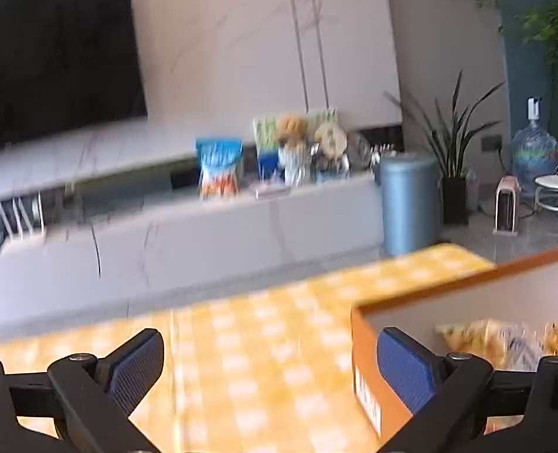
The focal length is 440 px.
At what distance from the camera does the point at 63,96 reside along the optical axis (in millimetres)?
1515

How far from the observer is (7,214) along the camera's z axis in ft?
5.309

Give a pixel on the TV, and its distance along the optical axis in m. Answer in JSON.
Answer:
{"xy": [10, 69], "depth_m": 1.420}

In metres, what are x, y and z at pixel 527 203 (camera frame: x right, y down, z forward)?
(1.320, -0.126, 2.061)

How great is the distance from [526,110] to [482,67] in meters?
0.403

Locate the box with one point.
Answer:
(366, 358)

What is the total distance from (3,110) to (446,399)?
185.4 cm

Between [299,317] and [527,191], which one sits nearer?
[299,317]

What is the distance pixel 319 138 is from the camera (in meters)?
1.859

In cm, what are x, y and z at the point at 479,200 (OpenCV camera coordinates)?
(107.4, -14.4, 216.8)

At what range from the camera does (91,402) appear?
76mm

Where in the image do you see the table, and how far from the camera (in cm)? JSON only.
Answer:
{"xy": [267, 343], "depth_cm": 53.4}

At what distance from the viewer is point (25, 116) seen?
149.3 centimetres

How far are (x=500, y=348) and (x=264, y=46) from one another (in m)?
1.698

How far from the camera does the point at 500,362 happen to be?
330mm

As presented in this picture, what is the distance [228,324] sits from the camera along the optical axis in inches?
23.24

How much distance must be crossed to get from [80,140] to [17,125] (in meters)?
0.285

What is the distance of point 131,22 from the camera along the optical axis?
1504mm

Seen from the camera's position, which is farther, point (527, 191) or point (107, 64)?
point (527, 191)

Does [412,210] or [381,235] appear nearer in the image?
[412,210]
